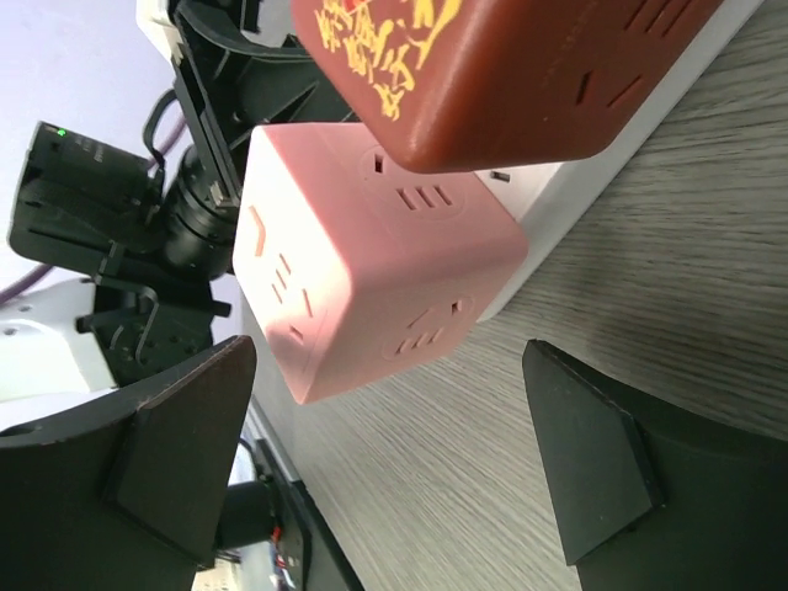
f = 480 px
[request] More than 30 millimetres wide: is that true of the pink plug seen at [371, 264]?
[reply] Yes
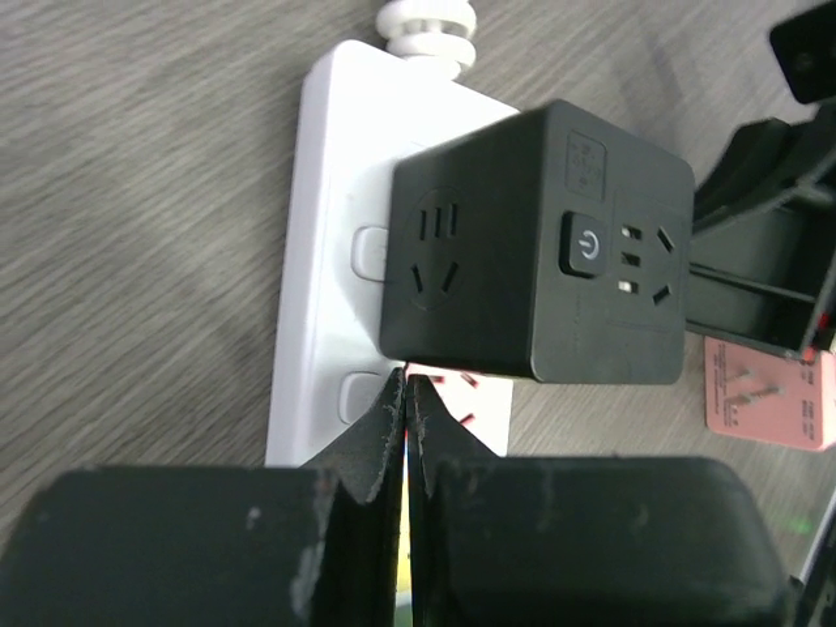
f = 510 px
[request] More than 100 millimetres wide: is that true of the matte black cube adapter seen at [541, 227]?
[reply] No
